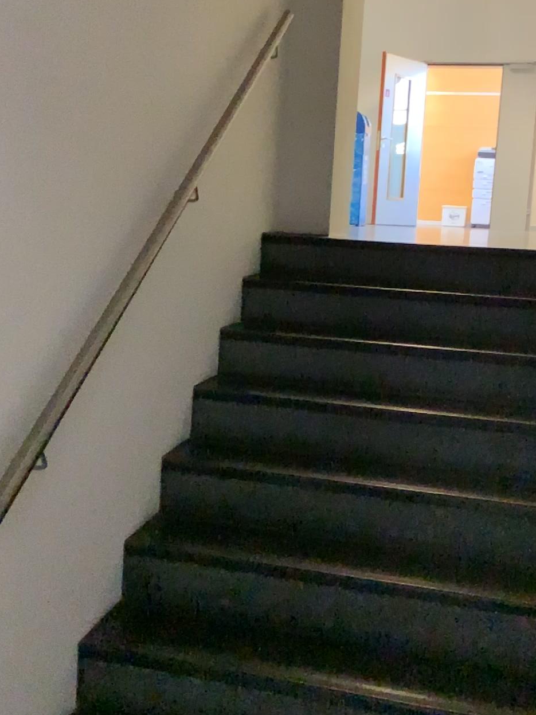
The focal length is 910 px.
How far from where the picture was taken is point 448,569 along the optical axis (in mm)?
2480

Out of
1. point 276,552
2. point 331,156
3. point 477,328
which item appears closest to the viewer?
point 276,552

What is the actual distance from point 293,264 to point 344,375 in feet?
2.22

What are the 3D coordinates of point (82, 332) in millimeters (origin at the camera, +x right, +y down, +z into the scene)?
(-435, -58, 2141)

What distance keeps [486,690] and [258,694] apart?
1.77 ft

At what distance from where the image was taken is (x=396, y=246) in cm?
375

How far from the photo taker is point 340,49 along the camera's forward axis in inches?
157

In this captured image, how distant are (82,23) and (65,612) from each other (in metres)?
1.37

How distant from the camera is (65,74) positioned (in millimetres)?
1920

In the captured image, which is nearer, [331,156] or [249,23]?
[249,23]

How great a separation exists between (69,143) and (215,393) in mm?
1324

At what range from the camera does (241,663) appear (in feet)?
7.53

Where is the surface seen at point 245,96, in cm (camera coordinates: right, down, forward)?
(-8, -97, 332)

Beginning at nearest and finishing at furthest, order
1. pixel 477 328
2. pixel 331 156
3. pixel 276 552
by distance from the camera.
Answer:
pixel 276 552, pixel 477 328, pixel 331 156

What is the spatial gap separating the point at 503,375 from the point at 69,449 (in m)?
1.57

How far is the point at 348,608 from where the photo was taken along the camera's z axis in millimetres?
2425

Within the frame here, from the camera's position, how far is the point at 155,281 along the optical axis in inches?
101

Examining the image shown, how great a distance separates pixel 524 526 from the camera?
2.57m

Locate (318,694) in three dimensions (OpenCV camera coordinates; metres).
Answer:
(0.12, 0.79, 2.22)

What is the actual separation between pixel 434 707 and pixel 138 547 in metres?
0.92

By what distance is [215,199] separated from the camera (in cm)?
309

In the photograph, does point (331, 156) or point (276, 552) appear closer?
point (276, 552)
